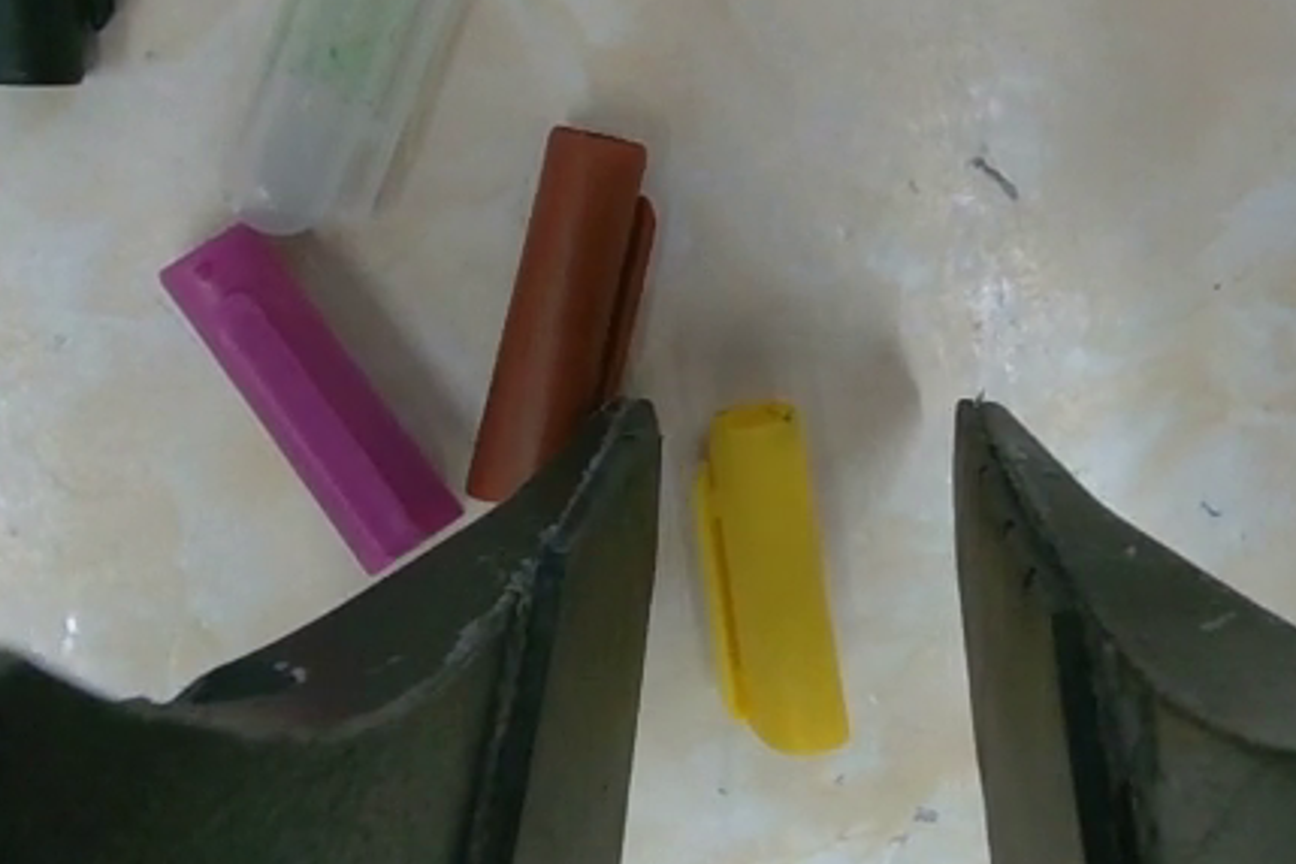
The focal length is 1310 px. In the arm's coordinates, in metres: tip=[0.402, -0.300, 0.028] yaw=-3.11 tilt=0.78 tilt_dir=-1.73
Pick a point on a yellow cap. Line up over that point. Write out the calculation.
Yellow cap: at (750, 484)
Going straight down, the gripper lands at: (800, 430)
Error right in the picture ≈ -0.005 m
Error up in the picture ≈ -0.007 m
Picture right, in the arm's axes = (cos(yaw), sin(yaw)) = (cos(-3.11), sin(-3.11)) = (-1.000, -0.032)
Picture up, in the arm's axes = (-sin(yaw), cos(yaw)) = (0.032, -1.000)
Move = error right · picture right + error up · picture up = -0.005 · (-1.000, -0.032) + (-0.007) · (0.032, -1.000) = (0.005, 0.007) m
New position = tip + move = (0.402, -0.300) + (0.005, 0.007) = (0.407, -0.293) m
Length of the move = √(0.005² + 0.007²) = 0.009 m
Lined up already (within 0.02 m)? 0.009 < 0.02, so yes
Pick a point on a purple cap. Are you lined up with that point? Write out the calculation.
Purple cap: at (370, 475)
Going straight down, the gripper lands at: (800, 430)
Error right in the picture ≈ -0.047 m
Error up in the picture ≈ -0.003 m
Picture right, in the arm's axes = (cos(yaw), sin(yaw)) = (cos(-3.11), sin(-3.11)) = (-1.000, -0.032)
Picture up, in the arm's axes = (-sin(yaw), cos(yaw)) = (0.032, -1.000)
Move = error right · picture right + error up · picture up = -0.047 · (-1.000, -0.032) + (-0.003) · (0.032, -1.000) = (0.047, 0.005) m
New position = tip + move = (0.402, -0.300) + (0.047, 0.005) = (0.449, -0.295) m
Length of the move = √(0.047² + 0.005²) = 0.047 m
Lined up (within 0.02 m)? 0.047 ≥ 0.02, so no
